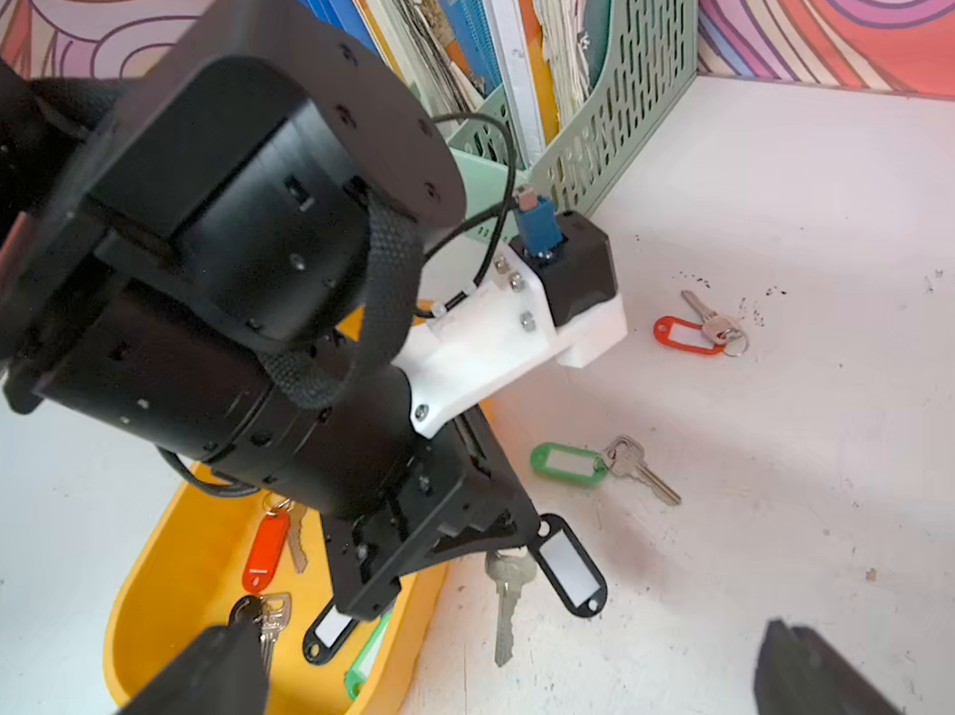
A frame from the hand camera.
<question>How far does the hand need to go straight ahead to be even with the red-tagged key at x=683, y=335?</question>
<answer>About 12.1 in</answer>
<question>Relative to my gripper, is the red-tagged key at x=683, y=335 on the left or the right?</question>
<answer>Right</answer>
<question>Estimate how much forward motion is left before the fingertips draw level with the shallow yellow plastic storage box at x=179, y=594.</question>
<answer>About 7.3 in</answer>
<question>Say whether the arm needs to shift left or right to align with the shallow yellow plastic storage box at x=179, y=594.</question>
<answer>Left</answer>
